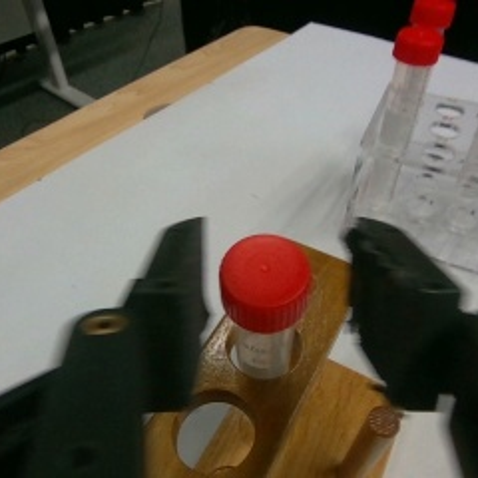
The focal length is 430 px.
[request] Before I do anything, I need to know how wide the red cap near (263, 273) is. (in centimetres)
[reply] approx. 2 cm
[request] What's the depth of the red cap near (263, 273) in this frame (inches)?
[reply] approx. 4 in
